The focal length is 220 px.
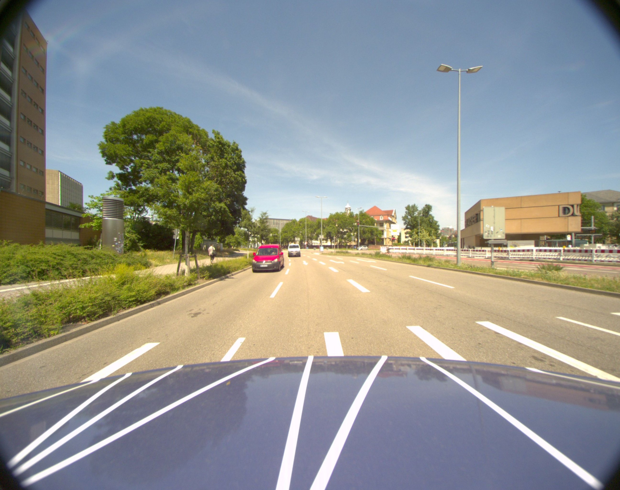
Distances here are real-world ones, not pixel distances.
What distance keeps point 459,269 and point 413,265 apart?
417 centimetres

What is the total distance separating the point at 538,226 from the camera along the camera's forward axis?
26774 millimetres

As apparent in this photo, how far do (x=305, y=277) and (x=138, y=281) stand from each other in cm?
721

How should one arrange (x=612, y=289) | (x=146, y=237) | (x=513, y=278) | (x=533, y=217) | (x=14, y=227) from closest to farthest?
(x=612, y=289) < (x=513, y=278) < (x=14, y=227) < (x=533, y=217) < (x=146, y=237)

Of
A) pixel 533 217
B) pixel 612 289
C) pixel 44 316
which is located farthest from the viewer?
pixel 533 217

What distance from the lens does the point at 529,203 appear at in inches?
1067

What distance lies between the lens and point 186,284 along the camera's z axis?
8231mm

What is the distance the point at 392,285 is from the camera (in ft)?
28.9

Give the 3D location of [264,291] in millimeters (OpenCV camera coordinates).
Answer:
(-1768, 1685, 8286)

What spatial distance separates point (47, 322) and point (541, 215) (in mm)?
40296

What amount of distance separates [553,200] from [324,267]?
30459 millimetres

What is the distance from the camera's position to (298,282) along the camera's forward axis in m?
10.3

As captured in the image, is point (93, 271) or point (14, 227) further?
point (14, 227)

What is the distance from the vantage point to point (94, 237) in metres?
25.0

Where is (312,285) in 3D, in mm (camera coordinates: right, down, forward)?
(81, 1633, 9492)

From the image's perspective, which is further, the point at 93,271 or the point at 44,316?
the point at 93,271

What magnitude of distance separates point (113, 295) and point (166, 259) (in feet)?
51.2

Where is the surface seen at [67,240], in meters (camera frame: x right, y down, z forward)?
(-22.99, -0.68, 20.53)

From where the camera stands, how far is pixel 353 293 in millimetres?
7611

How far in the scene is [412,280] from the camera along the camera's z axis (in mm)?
9704

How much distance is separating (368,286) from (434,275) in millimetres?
4652

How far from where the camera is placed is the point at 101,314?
4.75m

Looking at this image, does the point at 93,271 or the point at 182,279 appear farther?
the point at 93,271
